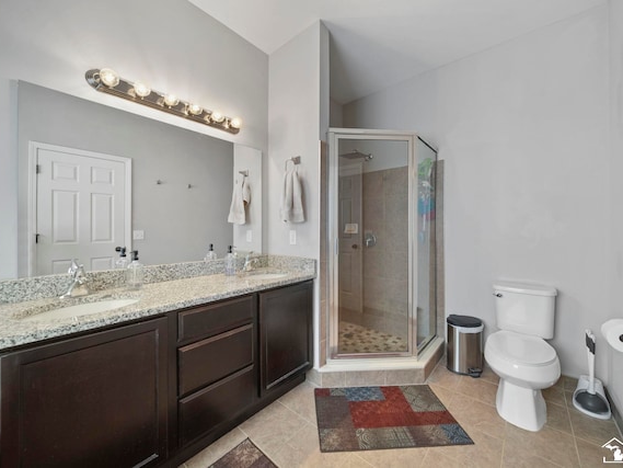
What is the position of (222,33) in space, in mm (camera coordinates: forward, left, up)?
(2137, 705, 1598)

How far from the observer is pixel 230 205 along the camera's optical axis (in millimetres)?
2195

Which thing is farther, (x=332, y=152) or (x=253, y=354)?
(x=332, y=152)

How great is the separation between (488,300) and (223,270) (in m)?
2.29

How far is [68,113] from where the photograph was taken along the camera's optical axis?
4.79 ft

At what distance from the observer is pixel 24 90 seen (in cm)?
133

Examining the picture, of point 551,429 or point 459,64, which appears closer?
point 551,429

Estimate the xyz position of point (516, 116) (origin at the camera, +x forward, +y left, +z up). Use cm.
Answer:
(219, -171, 98)

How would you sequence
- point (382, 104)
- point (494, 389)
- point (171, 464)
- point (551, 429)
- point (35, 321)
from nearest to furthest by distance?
1. point (35, 321)
2. point (171, 464)
3. point (551, 429)
4. point (494, 389)
5. point (382, 104)

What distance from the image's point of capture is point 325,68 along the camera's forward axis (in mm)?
2154

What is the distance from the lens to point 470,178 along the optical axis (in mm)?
2419

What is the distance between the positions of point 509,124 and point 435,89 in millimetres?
795

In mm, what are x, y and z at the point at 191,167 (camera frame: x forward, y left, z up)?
(1981, 885, 493)

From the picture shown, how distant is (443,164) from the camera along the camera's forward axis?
2574 mm

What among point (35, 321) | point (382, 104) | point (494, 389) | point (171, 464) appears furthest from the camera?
point (382, 104)

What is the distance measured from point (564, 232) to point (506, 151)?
0.78 metres

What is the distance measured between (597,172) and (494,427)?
1.91 m

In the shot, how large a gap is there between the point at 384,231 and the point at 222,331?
1692mm

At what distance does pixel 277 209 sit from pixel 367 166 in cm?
92

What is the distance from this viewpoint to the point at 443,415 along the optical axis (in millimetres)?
1724

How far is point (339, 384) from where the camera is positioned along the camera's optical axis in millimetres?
2072

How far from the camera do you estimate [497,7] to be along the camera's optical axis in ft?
6.20

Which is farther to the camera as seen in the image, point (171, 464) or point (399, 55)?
point (399, 55)
